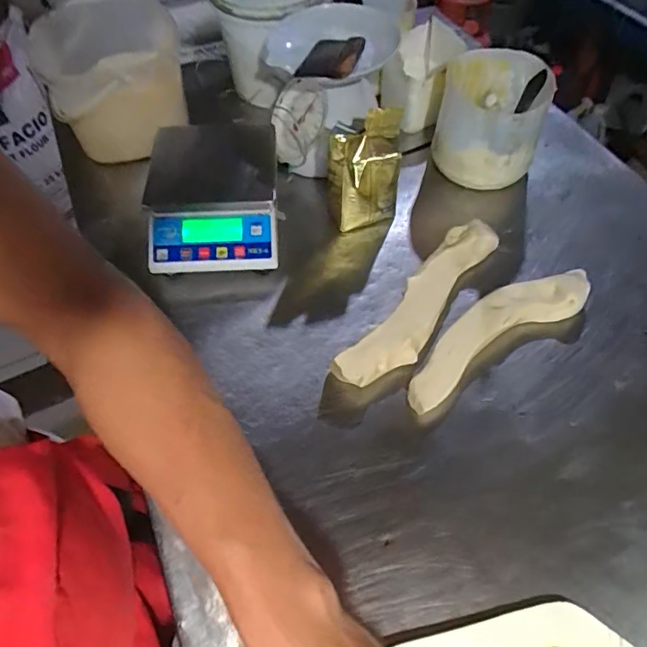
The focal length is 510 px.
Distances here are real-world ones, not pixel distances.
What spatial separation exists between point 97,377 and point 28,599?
0.404 feet

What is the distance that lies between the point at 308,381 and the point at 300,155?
38.5 centimetres

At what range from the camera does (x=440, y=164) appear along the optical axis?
0.81 meters

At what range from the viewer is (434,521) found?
54.2 cm

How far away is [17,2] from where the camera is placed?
1726 millimetres

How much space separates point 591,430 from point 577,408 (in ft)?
0.09

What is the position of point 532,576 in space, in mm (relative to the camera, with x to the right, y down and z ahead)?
(203, 246, 499)

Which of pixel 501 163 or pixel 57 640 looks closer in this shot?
pixel 57 640

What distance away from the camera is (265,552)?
0.935ft

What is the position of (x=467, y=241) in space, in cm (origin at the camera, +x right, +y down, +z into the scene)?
(19.9, -11.4, 71.0)

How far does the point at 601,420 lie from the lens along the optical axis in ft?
1.94

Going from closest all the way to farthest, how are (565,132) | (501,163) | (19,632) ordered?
(19,632) < (501,163) < (565,132)

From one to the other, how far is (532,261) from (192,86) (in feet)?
2.39

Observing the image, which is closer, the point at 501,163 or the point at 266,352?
the point at 266,352

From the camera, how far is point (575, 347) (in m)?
0.65

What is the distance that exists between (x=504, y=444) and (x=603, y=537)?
0.13 m

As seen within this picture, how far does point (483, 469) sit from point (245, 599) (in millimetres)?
363

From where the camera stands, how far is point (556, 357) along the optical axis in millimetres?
646

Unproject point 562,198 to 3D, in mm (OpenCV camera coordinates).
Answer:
(375, -196, 804)

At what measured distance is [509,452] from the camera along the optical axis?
0.57m

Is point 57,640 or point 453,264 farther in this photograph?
point 453,264

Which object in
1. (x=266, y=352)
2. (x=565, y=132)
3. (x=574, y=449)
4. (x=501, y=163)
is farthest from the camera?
(x=565, y=132)

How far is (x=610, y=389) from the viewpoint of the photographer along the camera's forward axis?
0.61 m
